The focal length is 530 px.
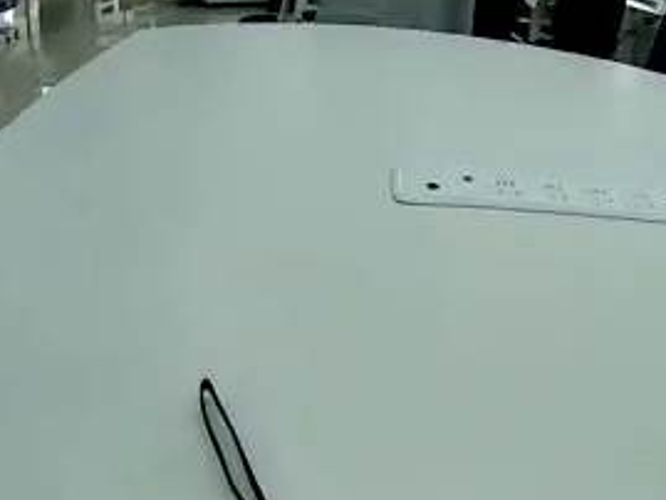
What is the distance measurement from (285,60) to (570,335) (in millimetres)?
530

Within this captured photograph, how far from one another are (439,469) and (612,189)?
32.4 cm

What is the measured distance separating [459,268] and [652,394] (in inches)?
5.33

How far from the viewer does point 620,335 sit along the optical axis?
260 millimetres

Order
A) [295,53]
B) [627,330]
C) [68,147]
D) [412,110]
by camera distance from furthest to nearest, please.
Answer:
1. [295,53]
2. [412,110]
3. [68,147]
4. [627,330]

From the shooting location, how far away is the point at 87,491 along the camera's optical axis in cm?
18.9

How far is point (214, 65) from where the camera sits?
64.0cm

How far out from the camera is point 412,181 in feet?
1.293

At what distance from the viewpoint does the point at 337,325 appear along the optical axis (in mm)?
268

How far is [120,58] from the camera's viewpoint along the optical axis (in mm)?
690

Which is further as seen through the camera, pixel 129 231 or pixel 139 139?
pixel 139 139

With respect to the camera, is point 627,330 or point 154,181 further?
point 154,181

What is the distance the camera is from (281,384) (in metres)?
0.237

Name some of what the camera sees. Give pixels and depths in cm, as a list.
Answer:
- table [540,362]: 24.6 cm

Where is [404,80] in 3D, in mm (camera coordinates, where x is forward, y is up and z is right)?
(604, 204, 78)

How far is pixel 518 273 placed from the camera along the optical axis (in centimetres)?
30.5

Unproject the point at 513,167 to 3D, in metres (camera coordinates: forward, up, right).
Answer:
(0.428, 0.073, 0.153)

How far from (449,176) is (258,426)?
0.857 feet
